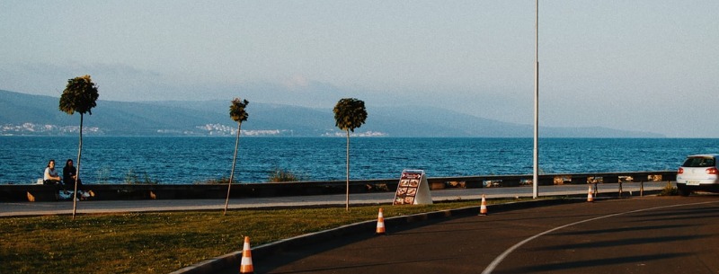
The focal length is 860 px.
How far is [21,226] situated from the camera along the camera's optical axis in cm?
1623

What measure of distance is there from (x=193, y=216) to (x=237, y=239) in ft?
16.2

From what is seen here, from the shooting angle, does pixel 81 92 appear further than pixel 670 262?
Yes

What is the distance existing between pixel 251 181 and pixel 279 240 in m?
46.1

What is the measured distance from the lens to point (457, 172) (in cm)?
7488

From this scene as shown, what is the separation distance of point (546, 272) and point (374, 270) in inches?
94.8

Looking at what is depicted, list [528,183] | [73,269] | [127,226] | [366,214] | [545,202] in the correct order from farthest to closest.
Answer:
[528,183] → [545,202] → [366,214] → [127,226] → [73,269]

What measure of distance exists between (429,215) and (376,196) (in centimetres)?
937

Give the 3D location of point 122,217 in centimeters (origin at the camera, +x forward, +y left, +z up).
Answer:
(1872, 516, -176)

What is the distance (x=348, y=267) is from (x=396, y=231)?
5565 mm

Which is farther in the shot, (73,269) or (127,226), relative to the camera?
(127,226)

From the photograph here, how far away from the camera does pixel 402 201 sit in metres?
25.1

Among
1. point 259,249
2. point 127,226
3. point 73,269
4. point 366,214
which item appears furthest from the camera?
point 366,214

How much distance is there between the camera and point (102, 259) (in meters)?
12.3

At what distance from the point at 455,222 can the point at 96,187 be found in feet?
40.7

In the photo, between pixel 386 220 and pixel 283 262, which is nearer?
pixel 283 262

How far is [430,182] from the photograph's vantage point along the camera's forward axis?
35.1 m

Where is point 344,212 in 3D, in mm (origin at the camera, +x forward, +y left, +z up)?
(21422, 370, -1883)

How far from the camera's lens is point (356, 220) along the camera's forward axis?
61.5 ft

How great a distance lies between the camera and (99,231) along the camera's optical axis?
51.9 ft

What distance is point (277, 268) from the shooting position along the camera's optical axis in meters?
12.3

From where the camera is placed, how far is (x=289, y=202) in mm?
26703

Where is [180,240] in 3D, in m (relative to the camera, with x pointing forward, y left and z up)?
(14.58, 3.04, -1.75)
